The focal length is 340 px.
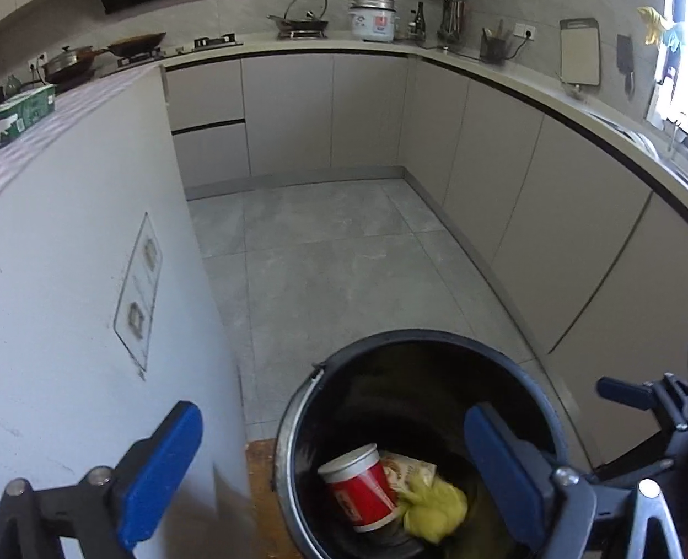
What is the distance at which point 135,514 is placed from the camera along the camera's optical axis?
54 millimetres

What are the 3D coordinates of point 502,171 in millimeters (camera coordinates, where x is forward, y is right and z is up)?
(1068, 563, 393)

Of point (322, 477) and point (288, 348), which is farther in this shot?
point (288, 348)

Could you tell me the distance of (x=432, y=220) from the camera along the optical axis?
5.349ft

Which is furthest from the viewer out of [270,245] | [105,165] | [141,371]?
[270,245]

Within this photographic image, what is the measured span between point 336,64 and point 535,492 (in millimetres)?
1681

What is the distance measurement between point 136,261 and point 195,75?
1.359 m

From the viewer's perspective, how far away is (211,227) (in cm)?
149.6

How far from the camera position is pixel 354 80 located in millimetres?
1438

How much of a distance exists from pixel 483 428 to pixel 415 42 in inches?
82.87

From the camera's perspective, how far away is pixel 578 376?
32.77 inches

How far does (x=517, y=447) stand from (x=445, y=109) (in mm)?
1508

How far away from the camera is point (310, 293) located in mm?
1232

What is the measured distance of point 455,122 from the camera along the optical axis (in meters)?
1.260

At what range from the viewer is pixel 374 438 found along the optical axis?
15.79 inches

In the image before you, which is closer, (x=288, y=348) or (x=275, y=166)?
(x=288, y=348)

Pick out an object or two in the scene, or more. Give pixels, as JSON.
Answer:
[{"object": "table", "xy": [37, 289]}]

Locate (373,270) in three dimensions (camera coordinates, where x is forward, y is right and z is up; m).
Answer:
(1.339, 0.117, 0.037)
